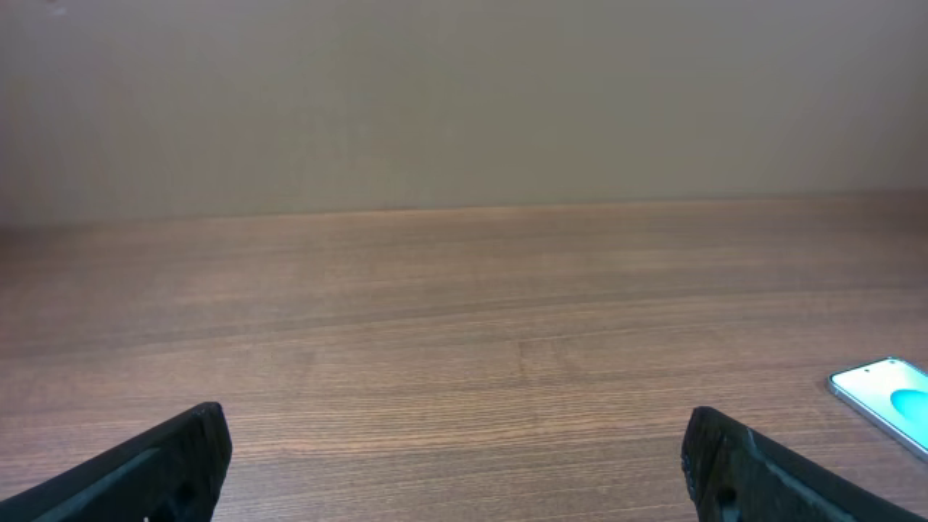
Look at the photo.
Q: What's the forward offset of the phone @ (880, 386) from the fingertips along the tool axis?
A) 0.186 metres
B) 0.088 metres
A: A) 0.186 metres
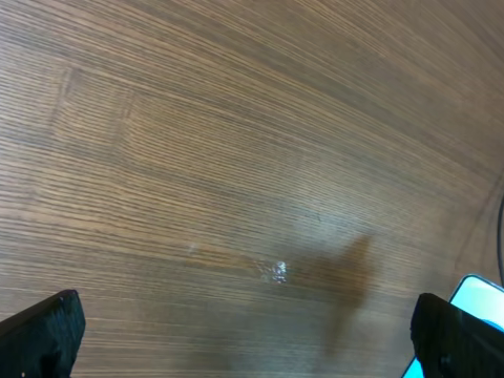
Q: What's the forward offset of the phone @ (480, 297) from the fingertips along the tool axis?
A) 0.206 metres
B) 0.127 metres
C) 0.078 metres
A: B) 0.127 metres
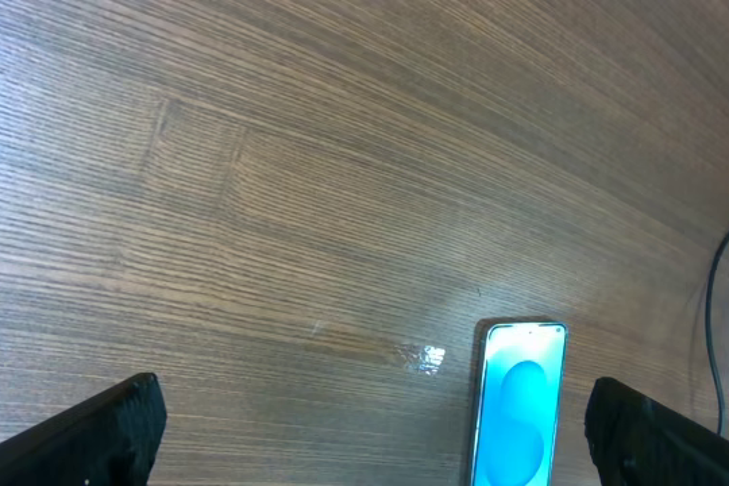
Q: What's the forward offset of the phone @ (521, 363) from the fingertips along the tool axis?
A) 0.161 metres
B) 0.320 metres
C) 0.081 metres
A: A) 0.161 metres
